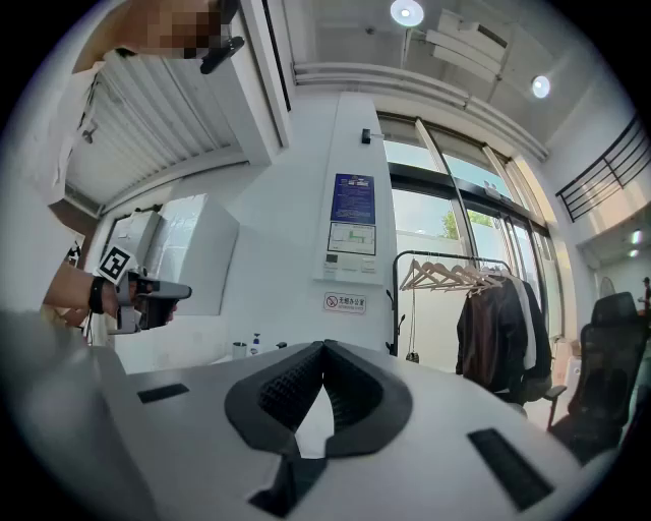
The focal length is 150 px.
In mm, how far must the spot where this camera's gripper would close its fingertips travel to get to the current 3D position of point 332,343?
13

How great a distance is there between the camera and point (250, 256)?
992mm

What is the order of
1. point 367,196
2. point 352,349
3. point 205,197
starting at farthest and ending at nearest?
1. point 367,196
2. point 205,197
3. point 352,349

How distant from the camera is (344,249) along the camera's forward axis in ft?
3.077

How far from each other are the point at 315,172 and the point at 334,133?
656 millimetres

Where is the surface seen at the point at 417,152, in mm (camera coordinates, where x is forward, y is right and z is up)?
(1875, 1419, 1746)

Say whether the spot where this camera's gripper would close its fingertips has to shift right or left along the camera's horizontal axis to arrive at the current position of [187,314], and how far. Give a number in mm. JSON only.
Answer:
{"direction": "left", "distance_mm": 718}

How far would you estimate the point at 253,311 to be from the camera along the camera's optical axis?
884mm

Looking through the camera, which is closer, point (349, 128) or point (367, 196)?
point (367, 196)

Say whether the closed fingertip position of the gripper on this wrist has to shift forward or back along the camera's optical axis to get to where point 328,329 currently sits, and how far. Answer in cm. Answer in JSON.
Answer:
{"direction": "forward", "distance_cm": 73.8}

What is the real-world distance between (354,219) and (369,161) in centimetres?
66.1

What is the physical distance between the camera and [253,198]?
1141 millimetres

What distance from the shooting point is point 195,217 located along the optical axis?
0.666 metres

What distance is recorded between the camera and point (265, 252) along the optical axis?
0.997 m

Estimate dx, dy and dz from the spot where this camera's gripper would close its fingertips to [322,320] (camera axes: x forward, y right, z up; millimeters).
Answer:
(756, -15, -275)

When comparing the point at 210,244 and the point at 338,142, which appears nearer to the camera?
the point at 210,244

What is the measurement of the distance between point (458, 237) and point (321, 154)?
1.672m

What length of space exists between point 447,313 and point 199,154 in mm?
3027

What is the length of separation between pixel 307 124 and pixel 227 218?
1545 mm

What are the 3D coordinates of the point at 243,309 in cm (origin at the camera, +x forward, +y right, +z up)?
(88.9, -53.1, -29.5)

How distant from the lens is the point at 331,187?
1098 millimetres

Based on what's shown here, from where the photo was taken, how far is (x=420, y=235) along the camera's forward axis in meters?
1.389

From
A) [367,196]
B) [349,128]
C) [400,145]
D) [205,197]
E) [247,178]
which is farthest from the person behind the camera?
[400,145]

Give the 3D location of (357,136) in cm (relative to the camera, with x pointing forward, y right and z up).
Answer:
(131.2, 32.1, 132.2)

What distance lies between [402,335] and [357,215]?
90.9 centimetres

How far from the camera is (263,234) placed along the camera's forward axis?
40.88 inches

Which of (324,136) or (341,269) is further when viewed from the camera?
(324,136)
